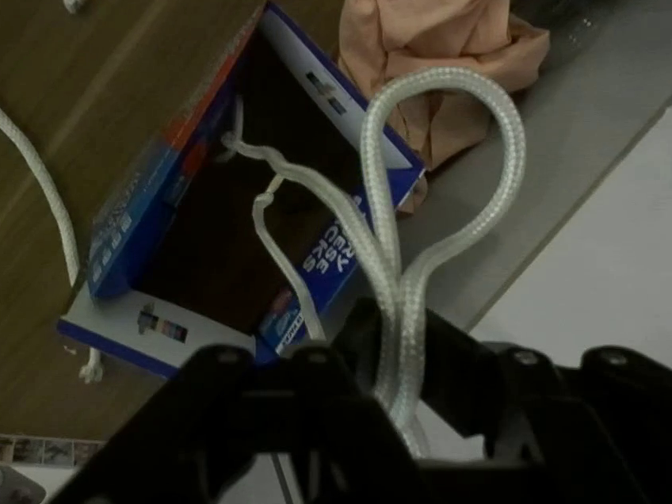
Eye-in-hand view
Compare the depth of the spot at pixel (553,78) and the spot at pixel (639,281). Which is farther? The spot at pixel (553,78).
From this vantage point, how far off is the spot at pixel (9,189), in cm? 56.9 cm.
distance from the spot at pixel (291,192) to the spot at pixel (553,78), in cm? 30.7 cm.
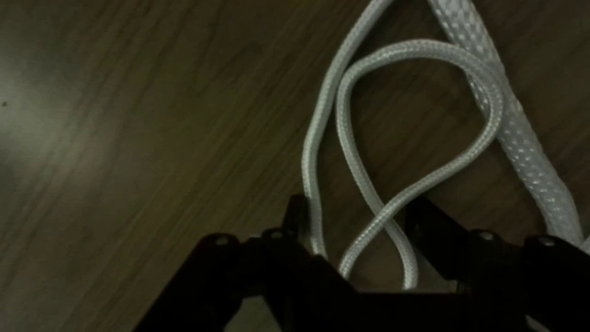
From this vantage point, how far off is the spot at pixel (301,123), in cm? 15.9 cm.
distance from the spot at pixel (395,62) to the spot at pixel (556,195), in cm? 9.5 cm.
